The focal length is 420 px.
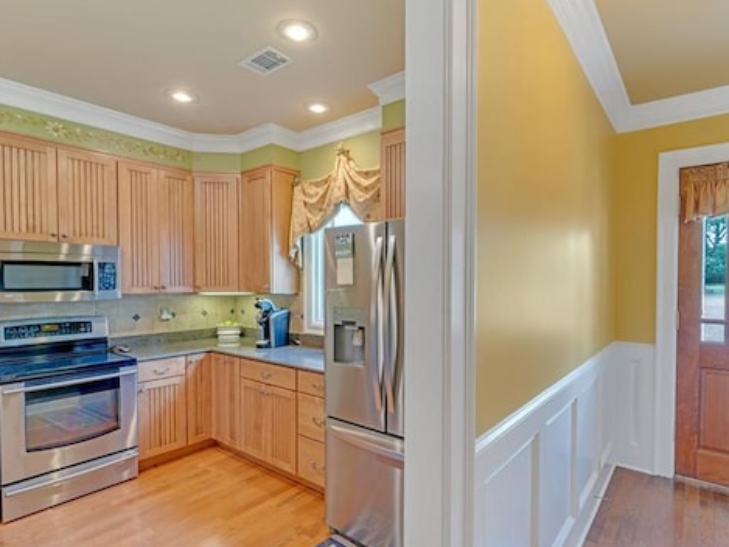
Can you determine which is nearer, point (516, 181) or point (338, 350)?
point (516, 181)

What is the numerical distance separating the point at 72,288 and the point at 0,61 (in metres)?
1.41

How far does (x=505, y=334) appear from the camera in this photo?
137 centimetres

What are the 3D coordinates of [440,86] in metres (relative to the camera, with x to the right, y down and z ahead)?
(0.20, -0.49, 1.10)

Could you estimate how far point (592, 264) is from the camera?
2467 millimetres

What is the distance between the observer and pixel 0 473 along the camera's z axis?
2536 millimetres

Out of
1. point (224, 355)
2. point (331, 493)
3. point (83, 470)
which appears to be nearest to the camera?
point (331, 493)

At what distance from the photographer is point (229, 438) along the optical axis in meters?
3.39

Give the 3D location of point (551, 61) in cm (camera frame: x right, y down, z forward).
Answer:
(79, -89, 175)

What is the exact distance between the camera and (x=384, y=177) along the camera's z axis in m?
2.66

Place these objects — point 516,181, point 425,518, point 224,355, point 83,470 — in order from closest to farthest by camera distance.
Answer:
point 425,518 < point 516,181 < point 83,470 < point 224,355

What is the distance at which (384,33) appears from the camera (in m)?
2.15

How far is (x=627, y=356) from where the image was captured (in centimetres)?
306

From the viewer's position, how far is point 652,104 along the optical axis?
2933 millimetres

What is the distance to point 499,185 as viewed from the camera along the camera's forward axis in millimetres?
1330

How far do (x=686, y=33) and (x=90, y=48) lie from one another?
10.3 feet

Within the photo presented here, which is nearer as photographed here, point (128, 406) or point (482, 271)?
point (482, 271)

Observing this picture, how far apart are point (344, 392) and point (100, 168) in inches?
99.4

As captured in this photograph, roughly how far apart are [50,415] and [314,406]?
164 cm

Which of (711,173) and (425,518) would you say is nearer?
(425,518)

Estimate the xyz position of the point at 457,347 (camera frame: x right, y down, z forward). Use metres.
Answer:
(0.25, 0.20, 1.11)

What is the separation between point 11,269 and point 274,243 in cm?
169

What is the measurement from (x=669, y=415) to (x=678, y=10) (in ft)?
8.40
